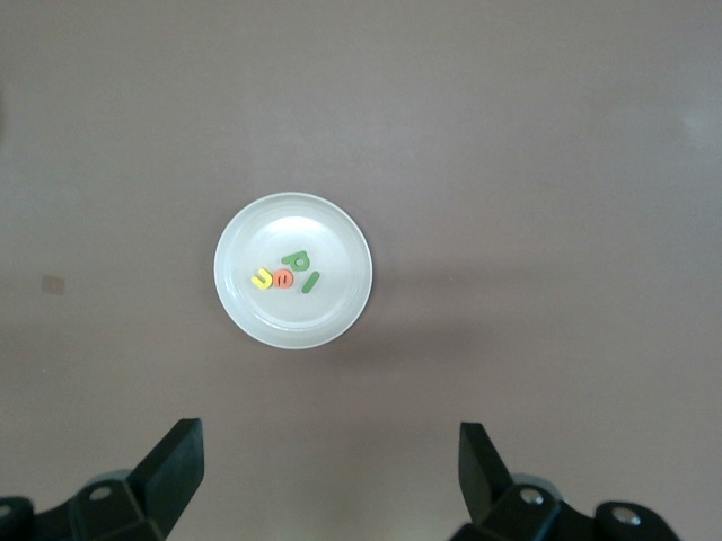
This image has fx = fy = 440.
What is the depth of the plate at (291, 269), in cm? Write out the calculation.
Physical size ≈ 19.7 cm
Edges: (214, 271), (371, 271)
Size in pixels = 371 − 214 = 157 px
Depth = focal length × physical size / size in pixels = 440 × 19.7 / 157 = 55.2 cm
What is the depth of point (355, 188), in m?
0.554
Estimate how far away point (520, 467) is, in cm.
60.5
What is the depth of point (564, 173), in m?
0.548
